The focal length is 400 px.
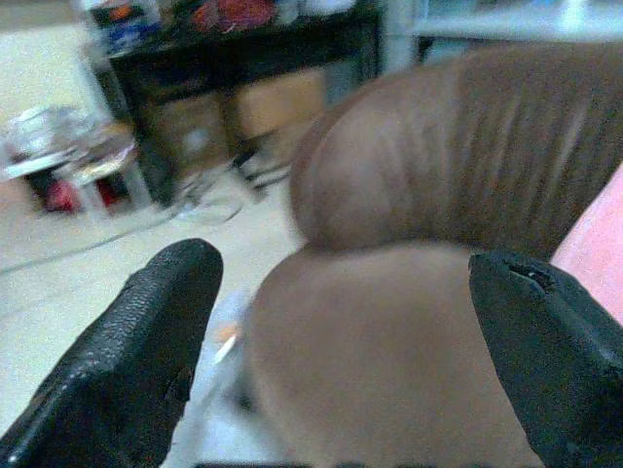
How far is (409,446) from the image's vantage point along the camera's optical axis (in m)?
0.463

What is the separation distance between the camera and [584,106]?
631mm

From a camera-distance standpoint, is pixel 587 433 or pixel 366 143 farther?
pixel 366 143

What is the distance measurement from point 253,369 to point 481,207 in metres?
0.503

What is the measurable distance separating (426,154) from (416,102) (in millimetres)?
101

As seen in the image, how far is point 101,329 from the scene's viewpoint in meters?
0.063

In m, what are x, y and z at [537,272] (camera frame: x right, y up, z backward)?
(0.043, -0.007, -0.076)

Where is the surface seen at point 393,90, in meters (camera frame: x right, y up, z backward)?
(0.149, 0.281, -0.767)

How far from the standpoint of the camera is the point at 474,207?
754 mm

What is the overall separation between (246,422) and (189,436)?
6.08 inches

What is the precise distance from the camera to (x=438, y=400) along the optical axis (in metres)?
0.501

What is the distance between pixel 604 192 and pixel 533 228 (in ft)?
0.585

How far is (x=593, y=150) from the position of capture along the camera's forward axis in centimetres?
62.1

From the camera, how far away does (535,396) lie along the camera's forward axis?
7.6 centimetres

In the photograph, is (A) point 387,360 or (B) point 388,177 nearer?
(A) point 387,360

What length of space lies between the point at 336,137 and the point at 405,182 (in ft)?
0.532

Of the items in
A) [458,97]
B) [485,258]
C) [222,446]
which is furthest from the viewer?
[458,97]

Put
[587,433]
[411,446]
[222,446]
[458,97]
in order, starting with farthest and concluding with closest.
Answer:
[458,97]
[222,446]
[411,446]
[587,433]

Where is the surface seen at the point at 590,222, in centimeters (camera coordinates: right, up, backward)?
(35.8, 1.6, -51.5)

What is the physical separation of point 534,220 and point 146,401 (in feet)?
2.439

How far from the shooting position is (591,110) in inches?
24.57

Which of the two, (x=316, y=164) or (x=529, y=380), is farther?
(x=316, y=164)

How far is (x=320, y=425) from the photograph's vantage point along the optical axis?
51.0 cm
